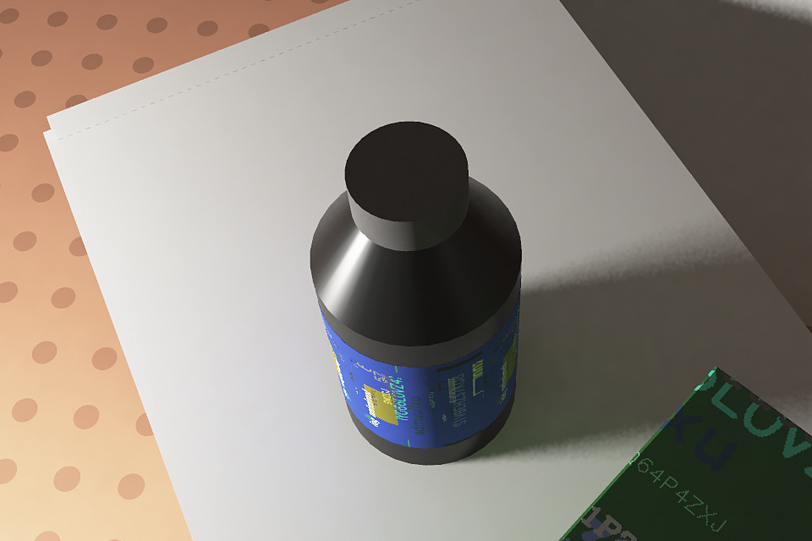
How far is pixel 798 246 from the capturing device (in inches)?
24.24

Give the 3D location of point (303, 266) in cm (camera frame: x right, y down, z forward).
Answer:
(-3.7, -0.1, 39.8)

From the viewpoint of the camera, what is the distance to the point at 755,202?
0.59 m

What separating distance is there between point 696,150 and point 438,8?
0.18 metres

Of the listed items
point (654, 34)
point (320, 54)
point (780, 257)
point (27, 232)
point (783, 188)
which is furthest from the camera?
point (27, 232)

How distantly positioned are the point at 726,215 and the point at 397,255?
37.9cm

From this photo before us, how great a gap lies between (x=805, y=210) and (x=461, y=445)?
1.056ft

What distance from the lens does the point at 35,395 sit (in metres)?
0.70

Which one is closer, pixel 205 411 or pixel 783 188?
pixel 205 411

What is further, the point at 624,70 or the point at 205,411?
the point at 624,70

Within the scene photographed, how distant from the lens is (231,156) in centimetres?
42.6

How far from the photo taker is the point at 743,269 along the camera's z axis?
385 millimetres

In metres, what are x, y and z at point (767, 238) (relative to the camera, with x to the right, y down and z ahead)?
(0.202, -0.018, 0.616)

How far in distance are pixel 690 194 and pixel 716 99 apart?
14.4 centimetres

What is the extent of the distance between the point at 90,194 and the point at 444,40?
153mm

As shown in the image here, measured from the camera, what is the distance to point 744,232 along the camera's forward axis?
615 mm

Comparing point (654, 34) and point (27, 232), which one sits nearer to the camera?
point (654, 34)

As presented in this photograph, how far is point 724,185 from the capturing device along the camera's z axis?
0.58m

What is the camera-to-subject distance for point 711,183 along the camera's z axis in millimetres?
585

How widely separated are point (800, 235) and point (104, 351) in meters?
0.43

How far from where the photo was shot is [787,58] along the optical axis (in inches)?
19.50

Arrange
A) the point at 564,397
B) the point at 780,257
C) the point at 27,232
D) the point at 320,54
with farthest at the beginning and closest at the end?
the point at 27,232, the point at 780,257, the point at 320,54, the point at 564,397

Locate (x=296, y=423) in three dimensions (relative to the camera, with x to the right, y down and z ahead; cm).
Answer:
(-3.6, 5.1, 36.7)
